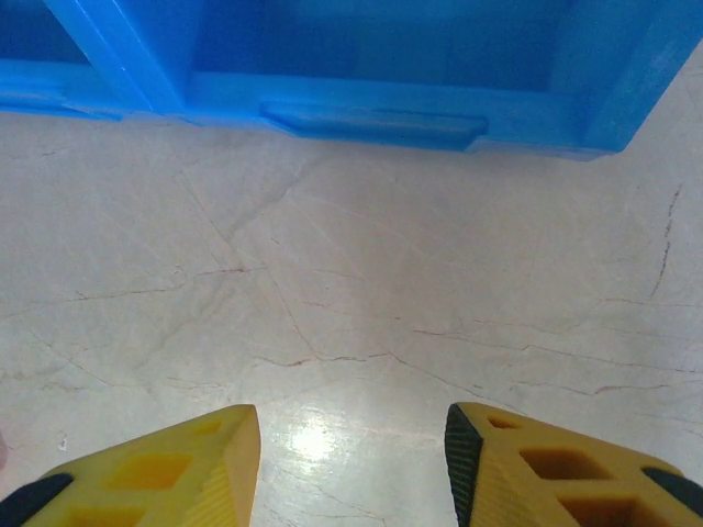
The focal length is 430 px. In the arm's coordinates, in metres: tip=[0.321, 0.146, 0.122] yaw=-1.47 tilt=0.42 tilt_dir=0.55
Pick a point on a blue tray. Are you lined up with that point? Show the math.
Blue tray: at (562, 77)
Spot straight below the gripper: (398, 322)
Error right in the picture ≈ 0.064 m
Error up in the picture ≈ 0.100 m
Picture right, in the arm's axes = (cos(yaw), sin(yaw)) = (cos(-1.47), sin(-1.47)) = (0.101, -0.995)
Picture up, in the arm's axes = (-sin(yaw), cos(yaw)) = (0.995, 0.101)
Move = error right × picture right + error up × picture up = 0.064 × (0.101, -0.995) + 0.100 × (0.995, 0.101) = (0.106, -0.054) m
Target = tip + move = (0.321, 0.146) + (0.106, -0.054) = (0.427, 0.092) m
Distance to move = √(0.106² + (-0.054)²) = 0.119 m
Lined up (within 0.02 m)? 0.119 ≥ 0.02, so no
